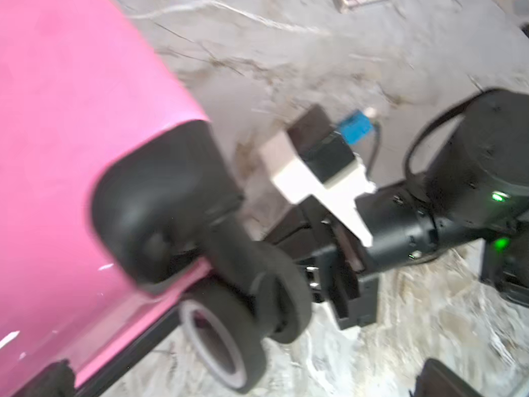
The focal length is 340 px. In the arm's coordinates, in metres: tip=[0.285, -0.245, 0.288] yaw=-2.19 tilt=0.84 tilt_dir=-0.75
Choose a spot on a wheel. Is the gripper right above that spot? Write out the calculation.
Wheel: pixel (219, 327)
Where the gripper would land: (207, 335)
Error right in the picture ≈ -0.004 m
Error up in the picture ≈ 0.011 m
Picture right, in the arm's axes = (cos(yaw), sin(yaw)) = (cos(-2.19), sin(-2.19)) = (-0.580, -0.814)
Picture up, in the arm's axes = (-sin(yaw), cos(yaw)) = (0.814, -0.580)
Move = error right × picture right + error up × picture up = -0.004 × (-0.580, -0.814) + 0.011 × (0.814, -0.580) = (0.011, -0.003) m
Goal = tip + move = (0.285, -0.245) + (0.011, -0.003) = (0.296, -0.248) m
Length of the move = √(0.011² + (-0.003)²) = 0.011 m
Lined up (within 0.02 m)? 0.011 < 0.02, so yes
